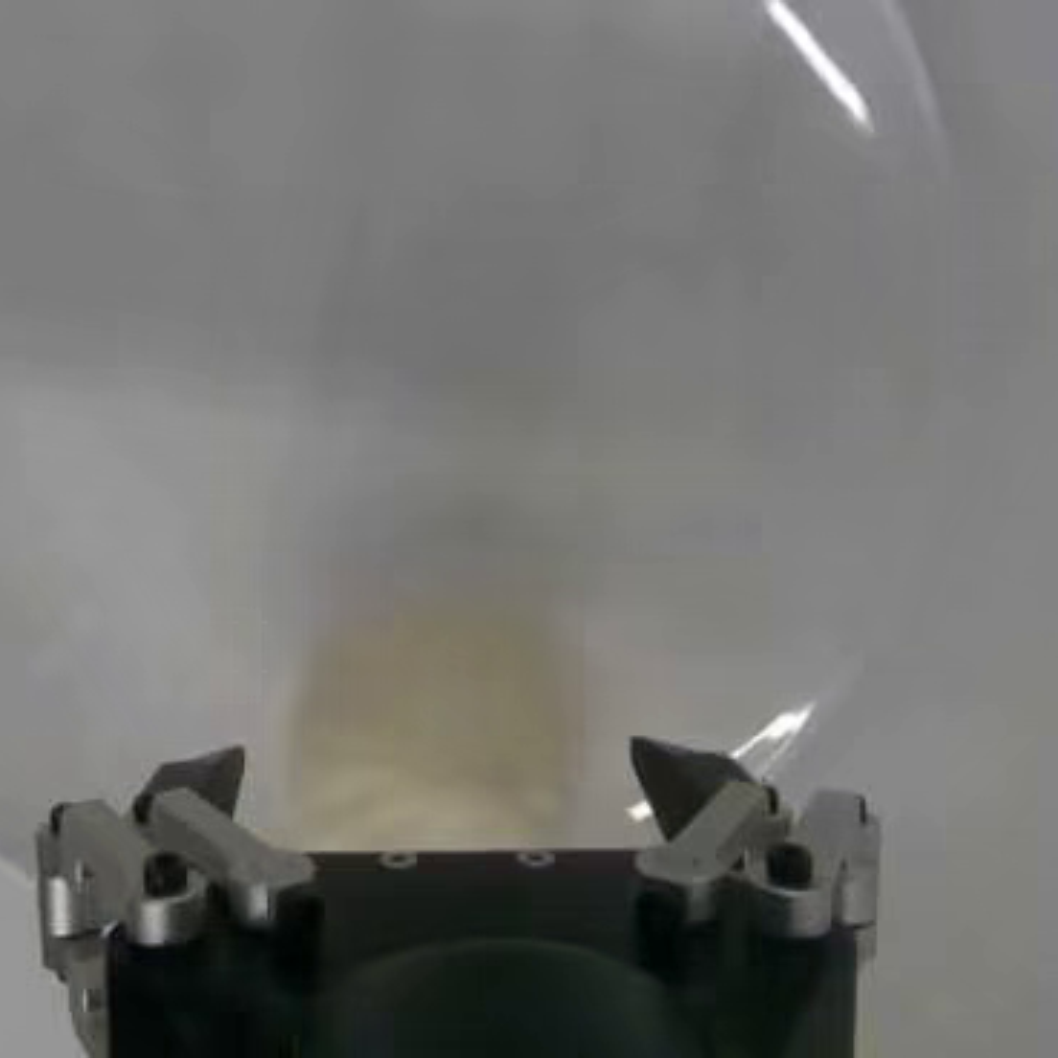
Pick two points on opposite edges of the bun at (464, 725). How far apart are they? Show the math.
Real span ≈ 8.4 cm
Edge pixels: (291, 725), (582, 725)
Span in the image = 582 - 291 = 291 px
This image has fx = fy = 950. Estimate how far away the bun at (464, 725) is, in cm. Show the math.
Distance = focal length × real span / span in the image = 950 × 8.4 / 291 = 27.4 cm
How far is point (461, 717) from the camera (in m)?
0.271
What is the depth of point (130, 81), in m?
0.226
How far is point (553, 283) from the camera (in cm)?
25.4
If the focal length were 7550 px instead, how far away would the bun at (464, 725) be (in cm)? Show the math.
Distance = focal length × real span / span in the image = 7550 × 8.4 / 291 = 217.9 cm
